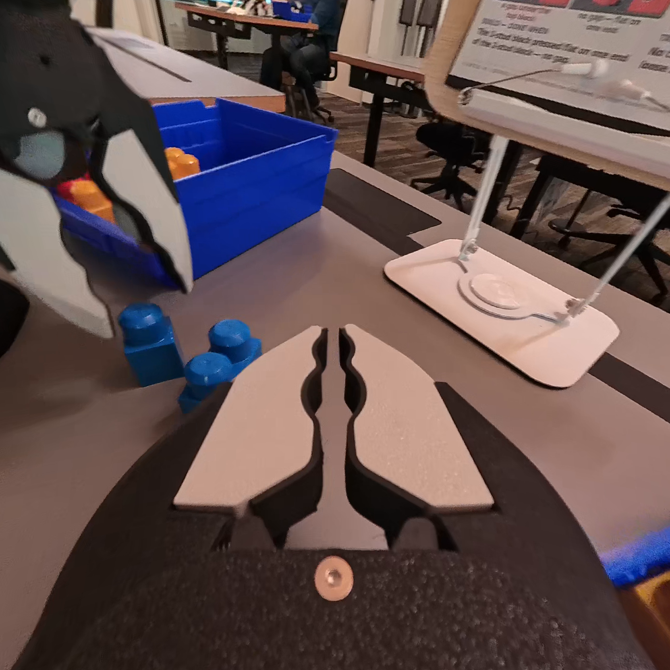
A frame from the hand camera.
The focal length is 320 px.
the surface at [638, 287] depth value - 1869 millimeters
Euclidean distance the surface at [339, 253] to the surface at [546, 194] - 2127 millimeters
camera depth of the surface at [490, 314] - 343 millimeters
farther from viewpoint the surface at [483, 446] vs the surface at [41, 169] - The surface at [41, 169]
